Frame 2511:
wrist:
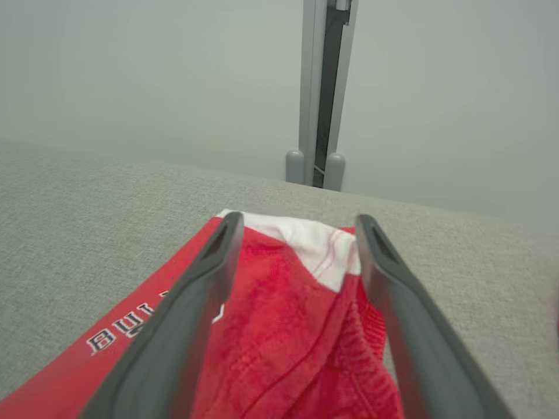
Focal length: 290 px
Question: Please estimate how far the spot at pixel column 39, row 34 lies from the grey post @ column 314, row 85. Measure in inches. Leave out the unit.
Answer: 22

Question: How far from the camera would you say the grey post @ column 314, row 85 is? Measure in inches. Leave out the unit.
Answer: 20

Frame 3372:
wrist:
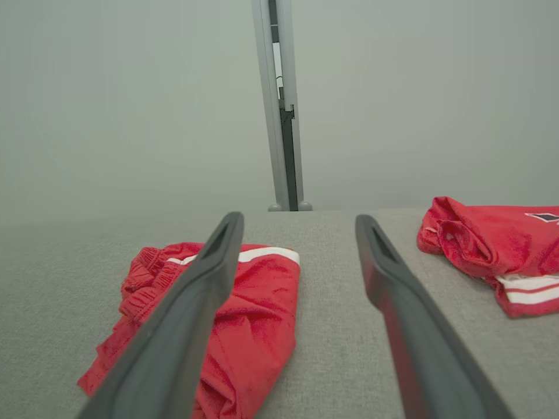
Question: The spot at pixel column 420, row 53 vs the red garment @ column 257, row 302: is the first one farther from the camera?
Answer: yes

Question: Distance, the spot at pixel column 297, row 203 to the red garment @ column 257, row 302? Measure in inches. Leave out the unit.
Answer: 23

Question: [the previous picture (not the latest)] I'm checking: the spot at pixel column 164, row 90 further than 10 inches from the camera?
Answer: yes

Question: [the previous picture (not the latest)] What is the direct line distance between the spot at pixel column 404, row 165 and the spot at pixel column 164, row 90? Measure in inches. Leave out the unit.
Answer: 20

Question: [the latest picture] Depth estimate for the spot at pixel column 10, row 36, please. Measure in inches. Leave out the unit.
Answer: 28

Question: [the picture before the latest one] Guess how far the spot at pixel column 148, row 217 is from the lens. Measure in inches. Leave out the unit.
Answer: 10

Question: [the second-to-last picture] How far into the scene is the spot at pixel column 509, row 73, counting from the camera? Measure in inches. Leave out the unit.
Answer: 16

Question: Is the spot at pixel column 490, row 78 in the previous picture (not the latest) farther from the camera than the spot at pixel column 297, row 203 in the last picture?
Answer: no

